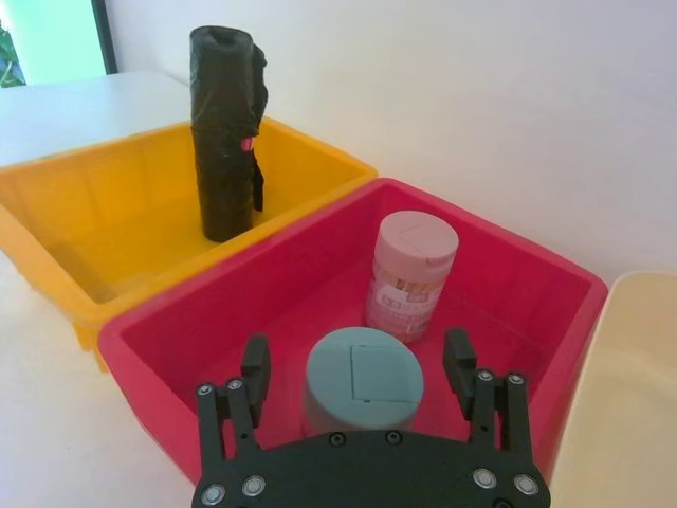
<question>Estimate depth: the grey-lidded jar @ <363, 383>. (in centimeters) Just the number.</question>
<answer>16.3</answer>
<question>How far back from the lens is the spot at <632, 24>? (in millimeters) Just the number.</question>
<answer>264</answer>
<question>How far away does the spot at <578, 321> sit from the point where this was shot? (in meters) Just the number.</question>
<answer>0.230</answer>
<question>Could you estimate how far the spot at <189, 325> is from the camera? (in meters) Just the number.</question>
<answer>0.223</answer>
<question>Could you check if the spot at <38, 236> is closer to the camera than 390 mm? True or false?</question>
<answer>True.</answer>
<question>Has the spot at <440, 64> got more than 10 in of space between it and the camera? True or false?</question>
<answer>True.</answer>
